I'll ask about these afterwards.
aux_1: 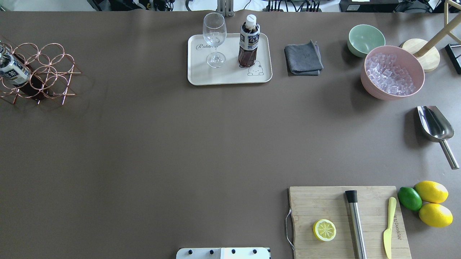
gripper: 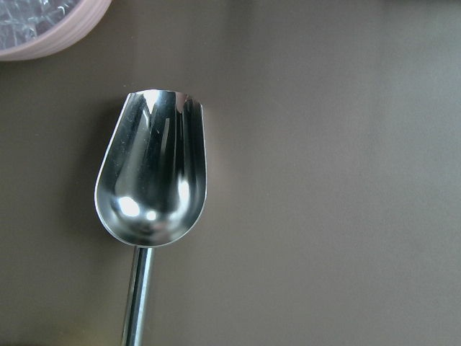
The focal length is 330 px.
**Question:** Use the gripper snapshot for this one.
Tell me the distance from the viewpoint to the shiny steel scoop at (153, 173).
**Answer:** 31.3 cm.

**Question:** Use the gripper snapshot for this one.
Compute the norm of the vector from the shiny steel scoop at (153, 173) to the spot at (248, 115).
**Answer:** 11.0 cm.

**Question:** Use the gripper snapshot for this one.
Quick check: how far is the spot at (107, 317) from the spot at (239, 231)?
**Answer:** 16.2 cm.

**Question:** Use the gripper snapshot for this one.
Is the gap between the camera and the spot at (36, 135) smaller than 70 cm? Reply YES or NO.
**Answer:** YES.

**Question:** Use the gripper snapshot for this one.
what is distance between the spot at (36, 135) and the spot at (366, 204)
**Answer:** 33.9 cm.

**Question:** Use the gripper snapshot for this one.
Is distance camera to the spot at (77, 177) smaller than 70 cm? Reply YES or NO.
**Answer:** YES.

